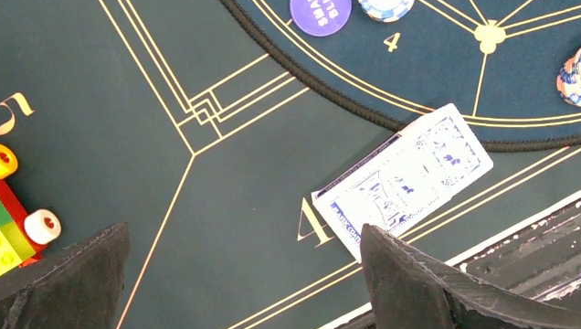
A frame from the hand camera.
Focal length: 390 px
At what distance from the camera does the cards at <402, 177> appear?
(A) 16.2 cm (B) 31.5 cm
(B) 31.5 cm
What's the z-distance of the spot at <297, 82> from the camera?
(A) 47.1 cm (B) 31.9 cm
(B) 31.9 cm
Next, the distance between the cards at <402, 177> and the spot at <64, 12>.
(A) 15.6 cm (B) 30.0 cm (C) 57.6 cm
(B) 30.0 cm
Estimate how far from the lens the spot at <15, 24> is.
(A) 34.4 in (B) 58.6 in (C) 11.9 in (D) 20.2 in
(C) 11.9 in
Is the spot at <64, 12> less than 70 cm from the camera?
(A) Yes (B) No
(A) Yes
